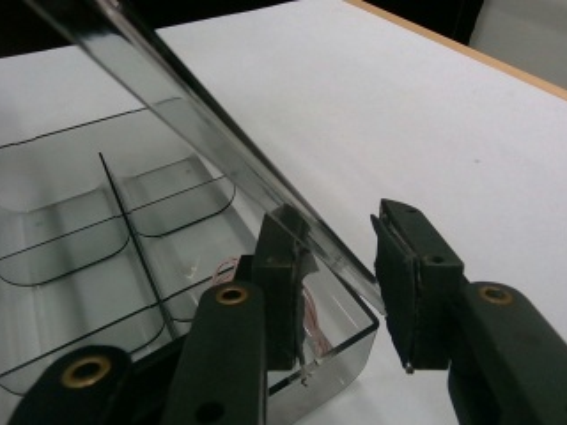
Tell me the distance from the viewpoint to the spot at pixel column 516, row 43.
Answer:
144.0 cm
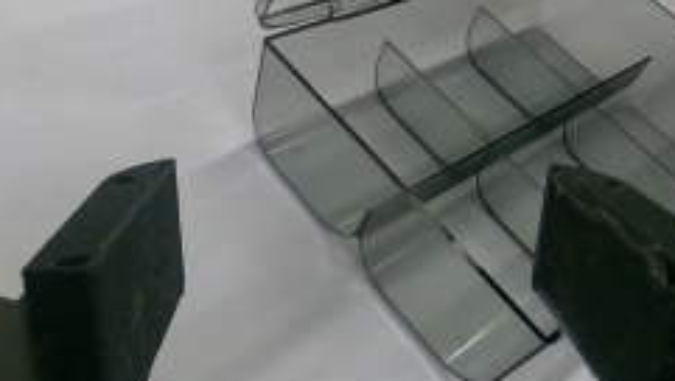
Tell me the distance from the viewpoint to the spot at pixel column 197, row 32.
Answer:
25.6 cm
